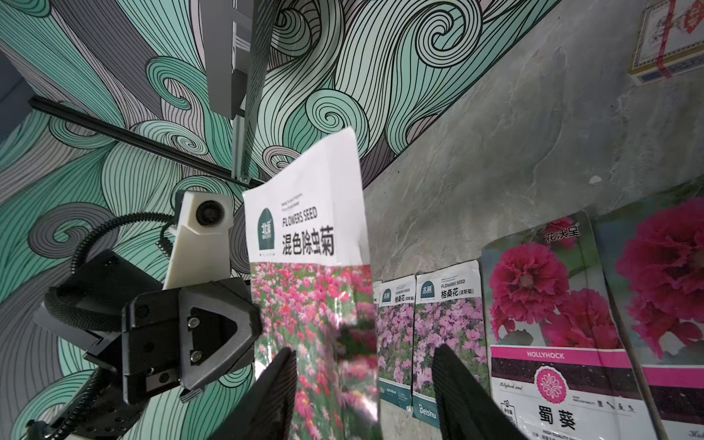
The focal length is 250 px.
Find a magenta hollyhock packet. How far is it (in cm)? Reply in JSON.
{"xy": [565, 390], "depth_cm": 19.1}
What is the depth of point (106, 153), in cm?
76.8
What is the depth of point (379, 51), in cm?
45.3
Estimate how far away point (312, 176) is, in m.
0.100
